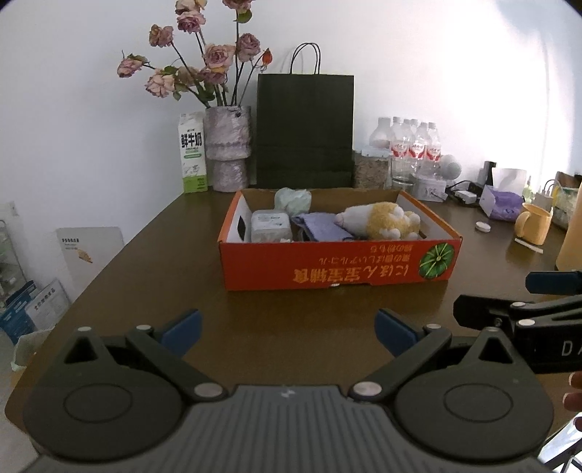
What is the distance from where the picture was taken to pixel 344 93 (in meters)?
0.609

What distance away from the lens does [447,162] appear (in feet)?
2.406

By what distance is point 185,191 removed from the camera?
0.751 metres

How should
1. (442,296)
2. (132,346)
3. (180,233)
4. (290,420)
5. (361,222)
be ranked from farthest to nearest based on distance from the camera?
(180,233), (361,222), (442,296), (132,346), (290,420)

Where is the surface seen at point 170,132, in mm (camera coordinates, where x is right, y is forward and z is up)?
(-380, 768, 358)

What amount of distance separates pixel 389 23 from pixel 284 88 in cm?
42.2

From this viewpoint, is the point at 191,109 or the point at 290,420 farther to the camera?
the point at 191,109

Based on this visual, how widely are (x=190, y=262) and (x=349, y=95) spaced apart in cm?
55.0

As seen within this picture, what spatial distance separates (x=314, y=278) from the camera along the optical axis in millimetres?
339

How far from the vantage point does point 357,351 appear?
258 mm

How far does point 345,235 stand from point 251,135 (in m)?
0.457

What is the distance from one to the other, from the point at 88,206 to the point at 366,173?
104.8 centimetres

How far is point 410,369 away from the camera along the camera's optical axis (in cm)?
6.5

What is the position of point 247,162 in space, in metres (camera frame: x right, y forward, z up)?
(-0.118, 0.745, 0.230)

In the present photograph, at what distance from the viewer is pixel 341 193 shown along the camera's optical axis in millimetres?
523

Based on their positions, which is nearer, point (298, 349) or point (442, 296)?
point (298, 349)

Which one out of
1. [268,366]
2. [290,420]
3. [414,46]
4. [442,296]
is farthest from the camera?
[414,46]

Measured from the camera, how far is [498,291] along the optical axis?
0.328m

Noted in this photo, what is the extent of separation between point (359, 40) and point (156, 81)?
584 mm

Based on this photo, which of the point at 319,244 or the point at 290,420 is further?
the point at 319,244

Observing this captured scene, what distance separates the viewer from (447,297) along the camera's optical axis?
0.328 metres

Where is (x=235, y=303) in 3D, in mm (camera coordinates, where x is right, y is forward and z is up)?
(-66, 330, -74)

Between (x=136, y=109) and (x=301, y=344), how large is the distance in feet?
2.914
